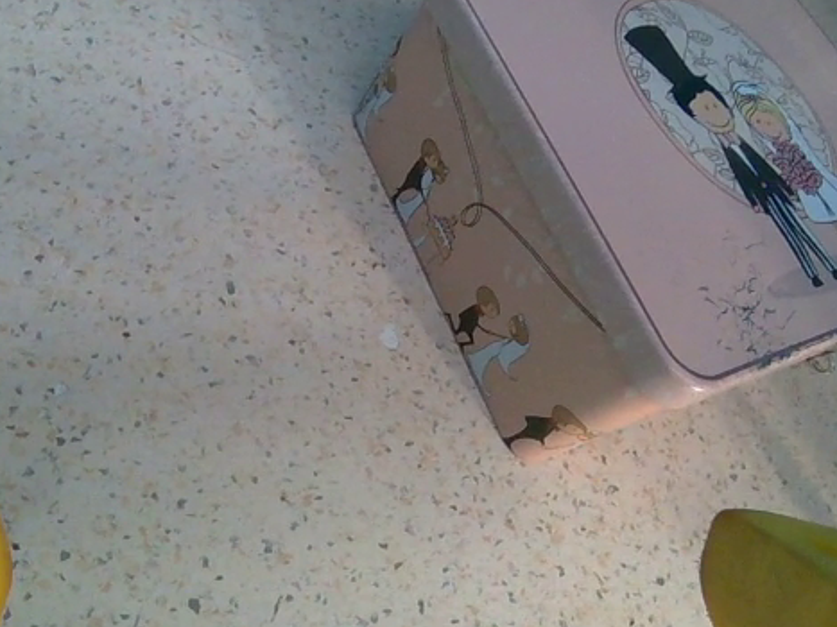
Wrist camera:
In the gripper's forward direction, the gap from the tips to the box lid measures 0.18 metres.
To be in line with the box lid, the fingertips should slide 0.13 metres right.
